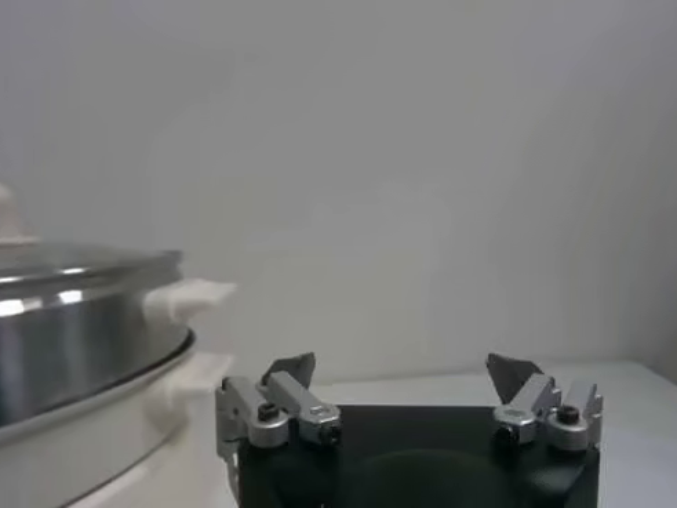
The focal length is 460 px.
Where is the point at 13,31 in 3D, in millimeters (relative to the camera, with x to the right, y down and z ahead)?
(-447, -307, 678)

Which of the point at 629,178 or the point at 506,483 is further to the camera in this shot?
the point at 629,178

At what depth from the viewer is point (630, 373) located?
57.0 centimetres

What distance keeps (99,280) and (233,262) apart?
406mm

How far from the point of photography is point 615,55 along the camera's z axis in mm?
599

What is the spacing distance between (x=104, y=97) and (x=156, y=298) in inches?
19.36

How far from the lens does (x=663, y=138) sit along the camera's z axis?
1.972ft

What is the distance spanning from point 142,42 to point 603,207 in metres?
0.688

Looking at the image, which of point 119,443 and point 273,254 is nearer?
point 119,443

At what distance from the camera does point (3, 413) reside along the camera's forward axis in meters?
0.238

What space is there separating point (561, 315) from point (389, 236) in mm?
277

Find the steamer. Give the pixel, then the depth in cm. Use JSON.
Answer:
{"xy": [47, 345], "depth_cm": 24.8}

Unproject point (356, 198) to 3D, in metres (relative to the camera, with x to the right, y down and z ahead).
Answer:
(0.027, -0.079, 0.652)

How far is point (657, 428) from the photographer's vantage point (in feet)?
1.393

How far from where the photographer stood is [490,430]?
14.8cm

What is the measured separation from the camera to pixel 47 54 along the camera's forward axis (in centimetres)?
67.6

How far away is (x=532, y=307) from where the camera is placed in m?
0.639

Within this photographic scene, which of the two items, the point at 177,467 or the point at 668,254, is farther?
the point at 668,254
